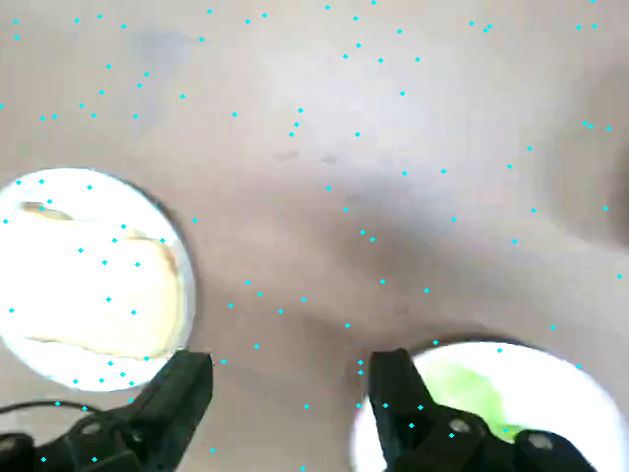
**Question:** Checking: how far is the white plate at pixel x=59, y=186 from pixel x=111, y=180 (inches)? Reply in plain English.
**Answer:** In the real scene, the white plate at pixel x=59, y=186 and pixel x=111, y=180 are separated by 2.0 inches, point to point.

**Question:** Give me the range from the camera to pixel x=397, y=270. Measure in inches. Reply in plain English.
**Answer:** Pixel x=397, y=270 sits 11.0 inches from the camera.

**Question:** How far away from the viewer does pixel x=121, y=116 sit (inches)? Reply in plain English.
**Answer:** Pixel x=121, y=116 is at a depth of 11.5 inches.

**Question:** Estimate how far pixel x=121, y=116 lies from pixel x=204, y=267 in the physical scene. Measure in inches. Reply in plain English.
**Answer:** The real-world distance between pixel x=204, y=267 and pixel x=121, y=116 is approximately 5.2 inches.

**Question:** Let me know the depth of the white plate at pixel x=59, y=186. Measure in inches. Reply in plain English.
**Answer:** The camera is separated from the white plate at pixel x=59, y=186 by 11.8 inches.

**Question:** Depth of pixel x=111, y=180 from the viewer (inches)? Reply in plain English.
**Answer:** Pixel x=111, y=180 is at a depth of 11.2 inches.

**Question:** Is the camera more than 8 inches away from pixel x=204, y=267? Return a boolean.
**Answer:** True

